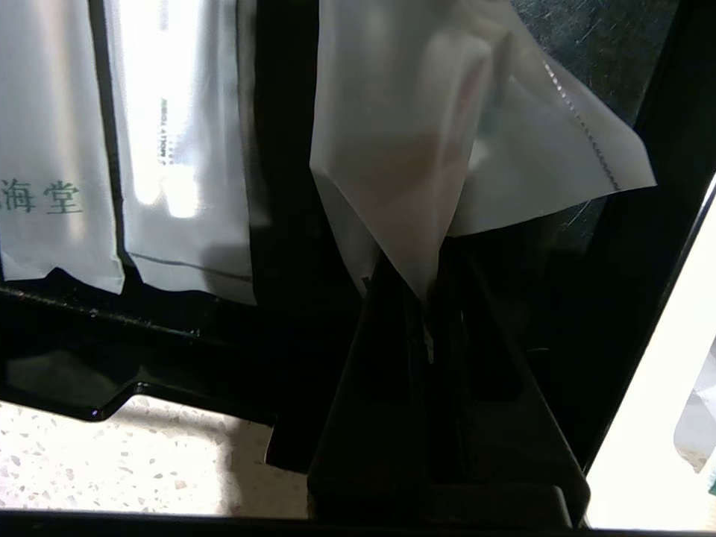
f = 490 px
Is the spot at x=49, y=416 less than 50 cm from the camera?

Yes

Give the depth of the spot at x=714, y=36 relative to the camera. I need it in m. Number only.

0.104

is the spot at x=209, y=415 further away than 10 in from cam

No

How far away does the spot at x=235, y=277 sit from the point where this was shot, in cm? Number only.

14.1

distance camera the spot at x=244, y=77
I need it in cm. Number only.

12.8

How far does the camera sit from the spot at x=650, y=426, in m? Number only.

0.160

